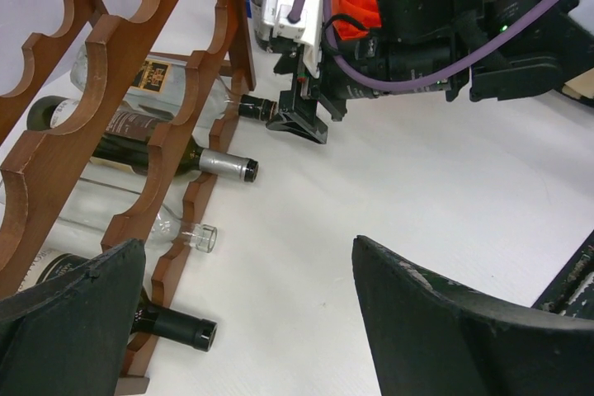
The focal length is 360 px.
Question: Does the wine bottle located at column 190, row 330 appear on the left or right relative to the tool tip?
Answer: left

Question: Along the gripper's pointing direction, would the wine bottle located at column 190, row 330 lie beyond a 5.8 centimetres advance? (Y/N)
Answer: N

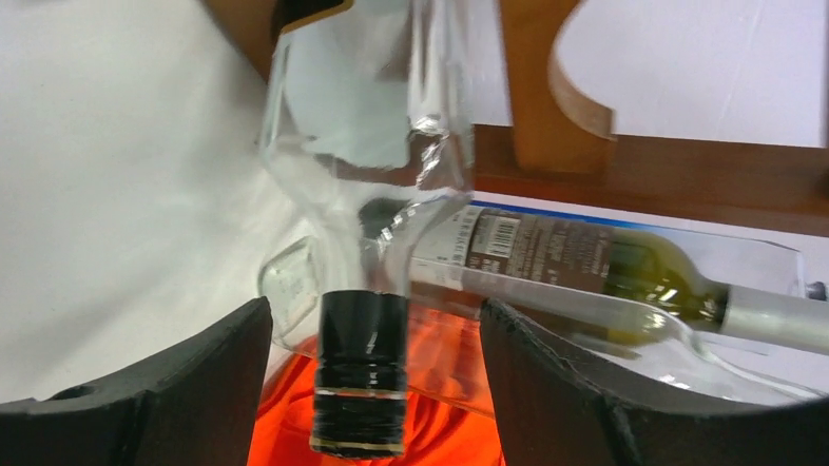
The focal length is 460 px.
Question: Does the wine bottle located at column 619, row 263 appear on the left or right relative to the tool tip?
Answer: right

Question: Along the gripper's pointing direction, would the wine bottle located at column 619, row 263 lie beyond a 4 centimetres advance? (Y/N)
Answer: Y

